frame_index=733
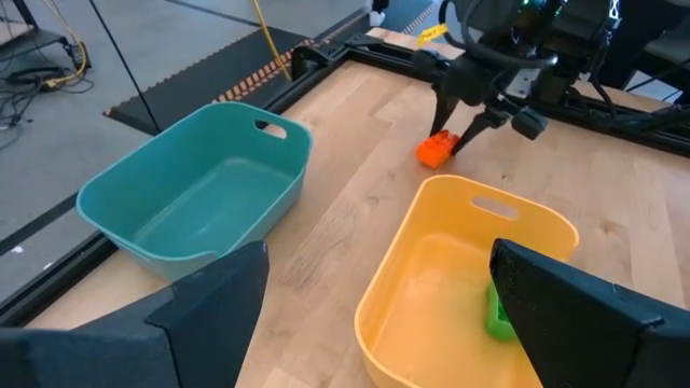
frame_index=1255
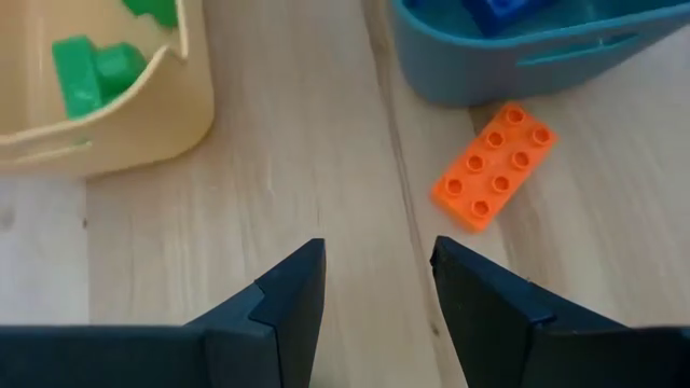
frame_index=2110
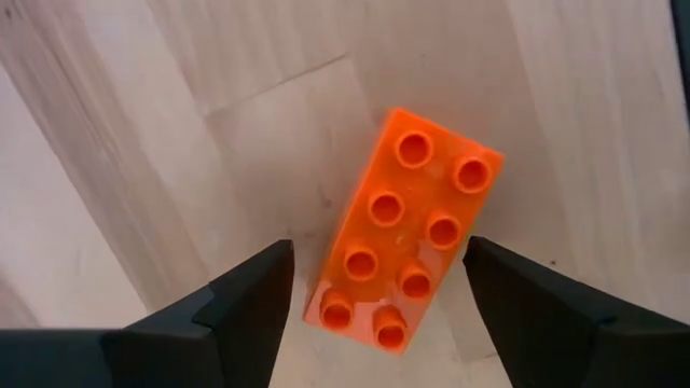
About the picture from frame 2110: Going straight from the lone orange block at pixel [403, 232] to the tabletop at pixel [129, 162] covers 8.5 centimetres.
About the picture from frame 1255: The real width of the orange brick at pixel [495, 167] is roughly 3.3 centimetres.
